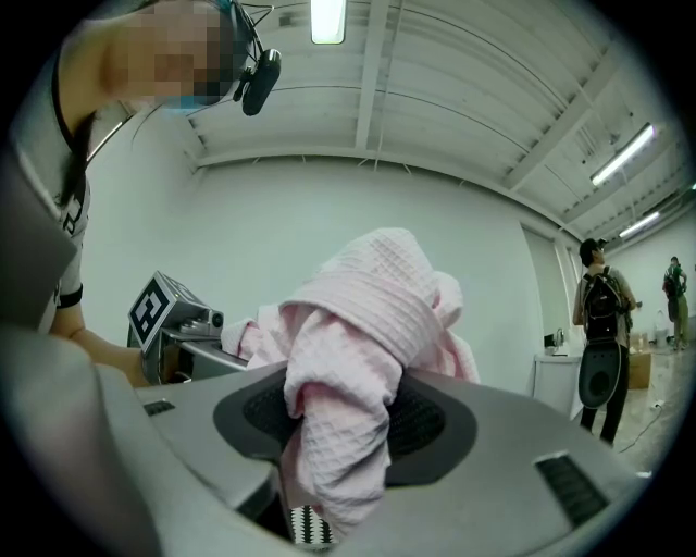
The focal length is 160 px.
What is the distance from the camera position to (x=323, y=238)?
1221 mm

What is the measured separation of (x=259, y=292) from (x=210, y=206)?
1.148 meters

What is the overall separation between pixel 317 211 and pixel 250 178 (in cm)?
88.0

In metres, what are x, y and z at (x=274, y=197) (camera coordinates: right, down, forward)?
(-0.669, -0.720, 1.325)

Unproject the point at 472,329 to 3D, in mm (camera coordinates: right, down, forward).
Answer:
(923, 388, 1028)

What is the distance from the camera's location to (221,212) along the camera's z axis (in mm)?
1276

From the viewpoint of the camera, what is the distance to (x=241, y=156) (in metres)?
1.269

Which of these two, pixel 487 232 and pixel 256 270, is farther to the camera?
pixel 487 232

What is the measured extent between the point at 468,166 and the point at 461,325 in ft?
5.479

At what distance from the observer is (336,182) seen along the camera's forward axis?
1.388m

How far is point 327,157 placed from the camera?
4.860ft

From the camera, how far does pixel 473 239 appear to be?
127.3cm

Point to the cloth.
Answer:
[353, 358]

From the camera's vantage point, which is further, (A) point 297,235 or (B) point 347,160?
(B) point 347,160

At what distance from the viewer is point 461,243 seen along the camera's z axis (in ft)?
4.116

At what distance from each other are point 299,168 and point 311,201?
48.9cm

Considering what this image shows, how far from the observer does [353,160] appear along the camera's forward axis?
4.840 feet
